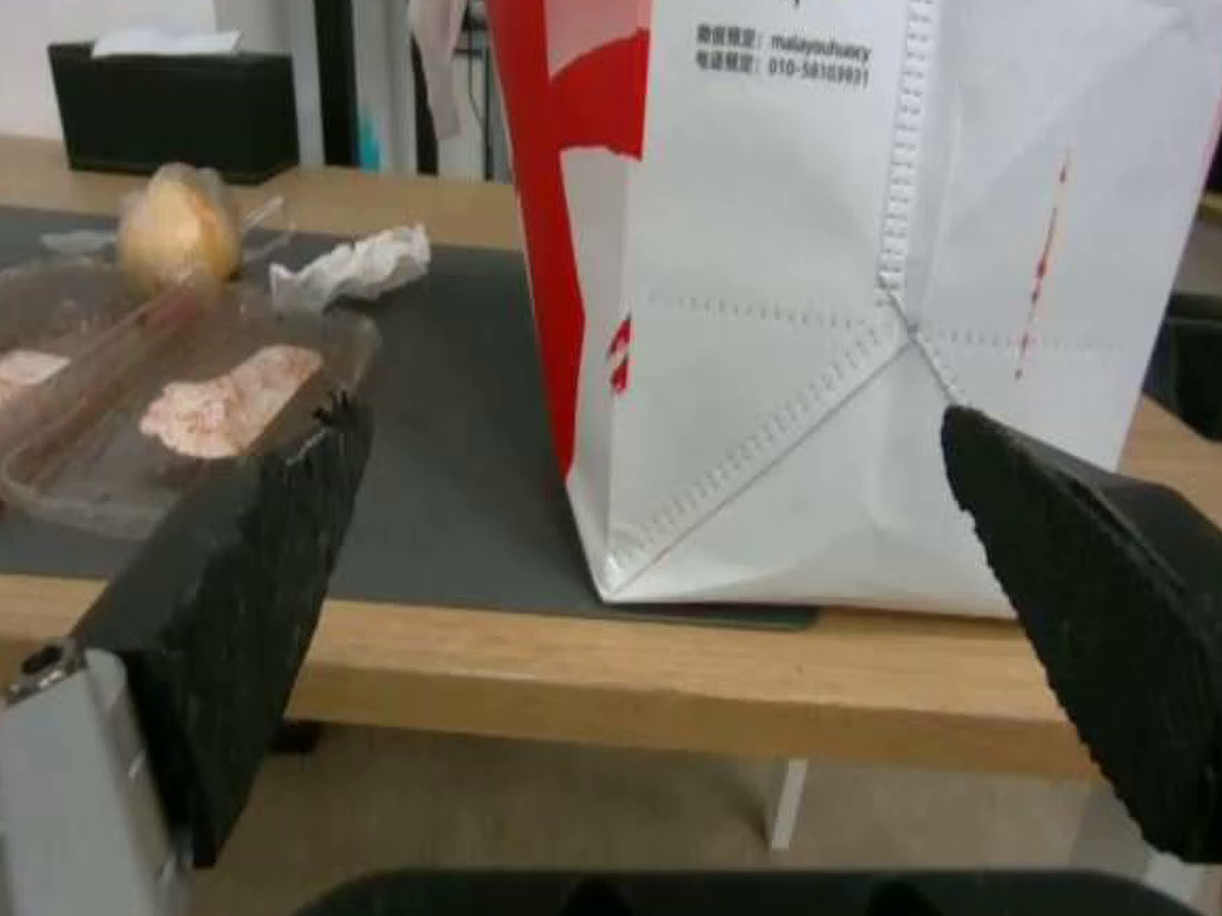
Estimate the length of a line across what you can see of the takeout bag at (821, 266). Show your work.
Actual size ≈ 24.1 cm
Edges: (528, 266), (1176, 266)
Size in pixels = 1176 - 528 = 648 px
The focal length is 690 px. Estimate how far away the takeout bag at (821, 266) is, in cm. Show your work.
Depth = focal length · actual size / size in pixels = 690 · 24.1 / 648 = 25.7 cm
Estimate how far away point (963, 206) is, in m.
0.233
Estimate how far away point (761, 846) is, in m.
1.123
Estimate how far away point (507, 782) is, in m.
1.142
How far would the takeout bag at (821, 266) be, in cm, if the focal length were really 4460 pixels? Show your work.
Depth = focal length · actual size / size in pixels = 4460 · 24.1 / 648 = 165.9 cm
